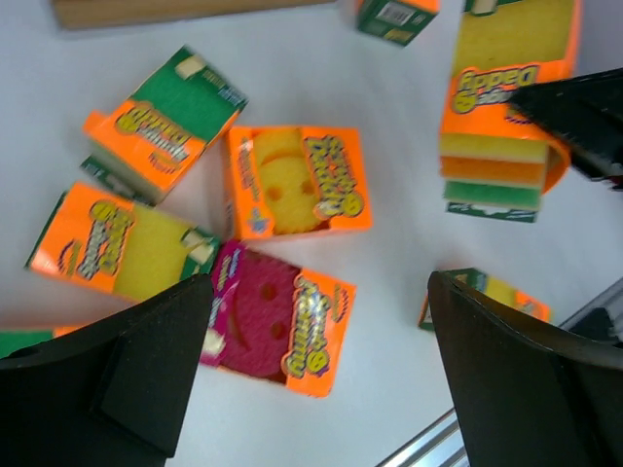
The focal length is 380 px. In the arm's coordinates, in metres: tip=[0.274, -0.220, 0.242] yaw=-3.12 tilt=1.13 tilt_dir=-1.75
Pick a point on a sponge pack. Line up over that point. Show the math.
Sponge pack: pixel (146, 145)
Spot straight below the gripper: (234, 301)
Error right in the image ≈ -0.077 m
Error up in the image ≈ 0.120 m
Image right, in the arm's axes = (cos(yaw), sin(yaw)) = (cos(-3.12), sin(-3.12)) = (-1.000, -0.022)
Image up, in the arm's axes = (-sin(yaw), cos(yaw)) = (0.022, -1.000)
Move = error right · image right + error up · image up = -0.077 · (-1.000, -0.022) + 0.120 · (0.022, -1.000) = (0.080, -0.118) m
New position = tip + move = (0.274, -0.220) + (0.080, -0.118) = (0.354, -0.338) m
Length of the move = √(0.080² + (-0.118)²) = 0.143 m
Lined up before the move (within 0.02 m)? 0.143 ≥ 0.02, so no
